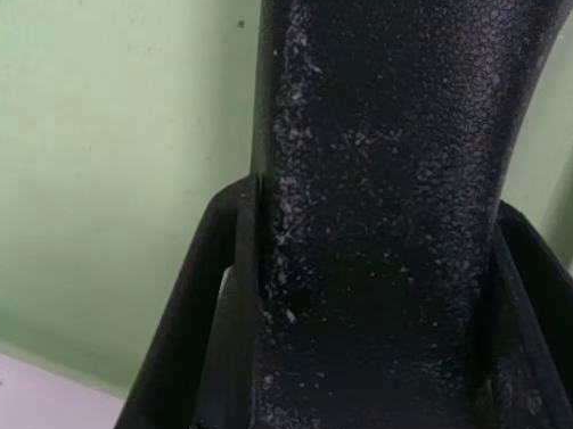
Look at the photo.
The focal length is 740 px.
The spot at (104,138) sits 17.1 cm from the camera.
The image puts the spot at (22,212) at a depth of 17.6 cm.
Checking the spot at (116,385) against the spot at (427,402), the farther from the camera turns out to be the spot at (116,385).
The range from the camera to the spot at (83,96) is 17.1 cm.
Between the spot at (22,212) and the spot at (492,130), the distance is 11.7 cm.
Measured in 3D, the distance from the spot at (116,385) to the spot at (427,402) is 8.9 cm.
